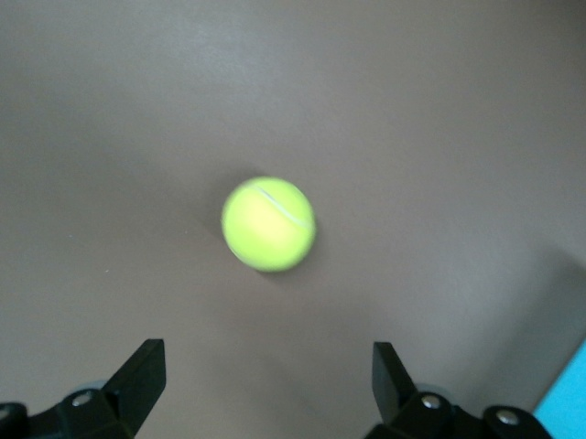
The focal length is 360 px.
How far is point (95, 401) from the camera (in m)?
0.106
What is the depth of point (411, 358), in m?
0.301
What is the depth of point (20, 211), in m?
0.291
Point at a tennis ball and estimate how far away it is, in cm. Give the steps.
Pixel: (269, 224)
Opposite edges: (234, 190), (303, 258)
Size in pixels = sqrt((303 - 234)**2 + (258 - 190)**2) = 97 px
Actual size ~ 7.2 cm
Depth = focal length * actual size / size in pixels = 360 * 7.2 / 97 = 26.7 cm
